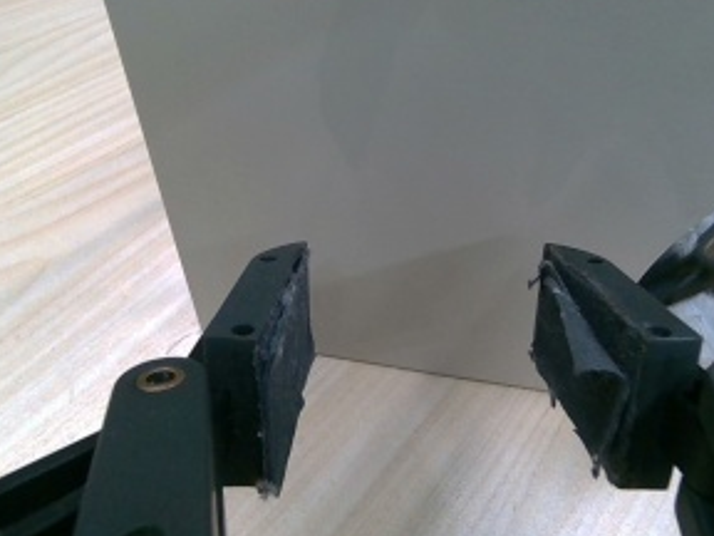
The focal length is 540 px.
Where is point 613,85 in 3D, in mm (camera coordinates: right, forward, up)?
(49, 100, 35)

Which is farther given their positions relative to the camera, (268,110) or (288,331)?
(268,110)

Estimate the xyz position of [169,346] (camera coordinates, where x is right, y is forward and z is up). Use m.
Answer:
(-0.058, 0.169, -0.024)

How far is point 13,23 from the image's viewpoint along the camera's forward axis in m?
0.281

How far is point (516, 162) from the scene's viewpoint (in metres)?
0.114

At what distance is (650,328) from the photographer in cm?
7.2

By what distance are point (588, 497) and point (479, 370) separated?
0.147ft

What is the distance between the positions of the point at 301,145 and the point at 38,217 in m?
0.130

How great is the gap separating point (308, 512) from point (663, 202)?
114mm

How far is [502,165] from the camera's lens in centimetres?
11.5

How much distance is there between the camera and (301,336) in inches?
3.81

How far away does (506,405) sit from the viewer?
162 millimetres

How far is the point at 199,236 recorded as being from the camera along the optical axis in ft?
0.438

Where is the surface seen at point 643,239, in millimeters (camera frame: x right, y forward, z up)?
(56, 103, 6)

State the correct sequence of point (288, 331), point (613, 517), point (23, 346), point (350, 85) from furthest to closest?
point (23, 346) > point (613, 517) > point (350, 85) > point (288, 331)

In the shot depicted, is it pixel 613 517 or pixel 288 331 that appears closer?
pixel 288 331

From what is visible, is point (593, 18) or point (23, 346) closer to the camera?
point (593, 18)

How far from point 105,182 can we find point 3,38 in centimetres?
12.7

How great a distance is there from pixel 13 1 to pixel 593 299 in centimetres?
34.2

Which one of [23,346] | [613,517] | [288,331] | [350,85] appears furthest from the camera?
[23,346]

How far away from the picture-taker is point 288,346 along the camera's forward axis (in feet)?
0.290

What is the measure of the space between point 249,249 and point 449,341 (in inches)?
2.50

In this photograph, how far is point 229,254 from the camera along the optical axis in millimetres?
138
